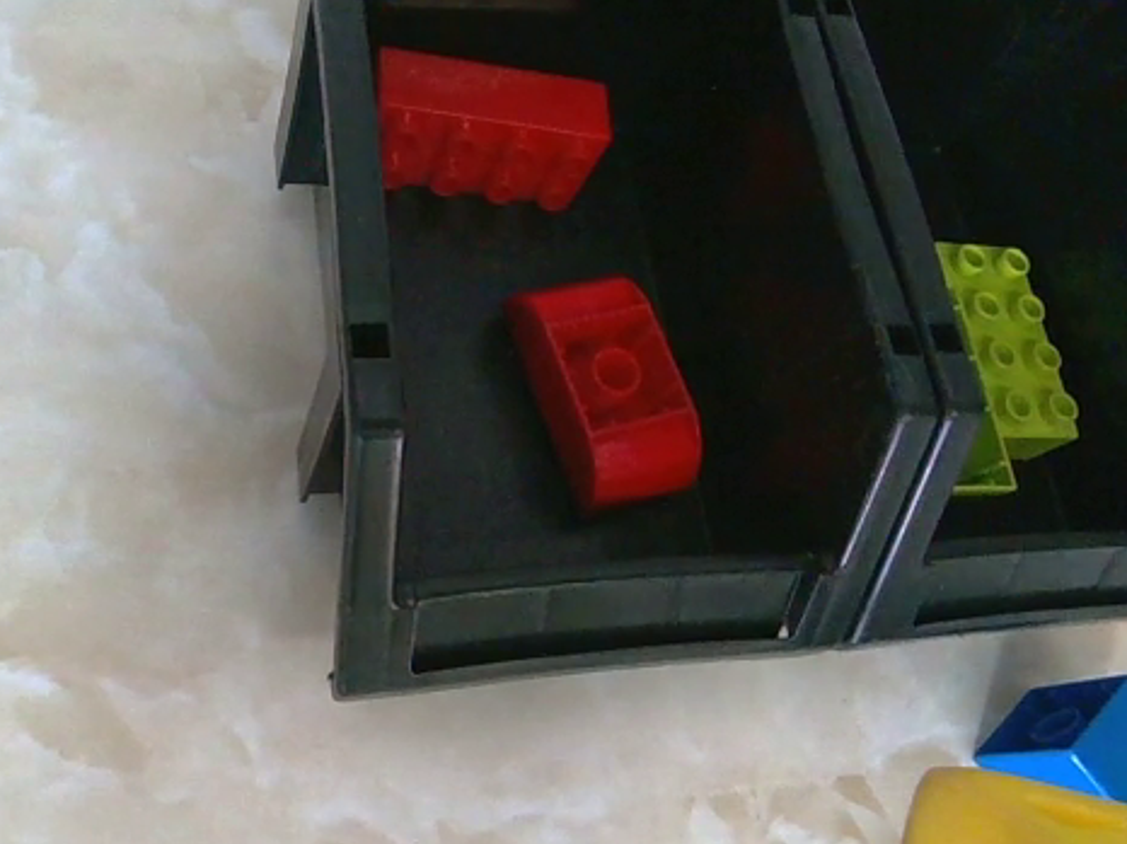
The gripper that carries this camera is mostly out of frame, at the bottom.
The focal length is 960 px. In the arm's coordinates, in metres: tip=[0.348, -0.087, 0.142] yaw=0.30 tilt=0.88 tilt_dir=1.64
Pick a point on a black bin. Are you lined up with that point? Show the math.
Black bin: pixel (368, 482)
Spot straight below the gripper: (272, 836)
Offset right in the image ≈ 0.004 m
Offset up in the image ≈ 0.057 m
Image right, in the arm's axes = (cos(yaw), sin(yaw)) = (cos(0.30), sin(0.30)) = (0.955, 0.296)
Image up, in the arm's axes = (-sin(yaw), cos(yaw)) = (-0.296, 0.955)
Move = offset right · image right + offset up · image up = 0.004 · (0.955, 0.296) + 0.057 · (-0.296, 0.955) = (-0.013, 0.056) m
New position = tip + move = (0.348, -0.087) + (-0.013, 0.056) = (0.335, -0.031) m
Length of the move = √((-0.013)² + 0.056²) = 0.057 m
Lined up (within 0.02 m)? 0.057 ≥ 0.02, so no
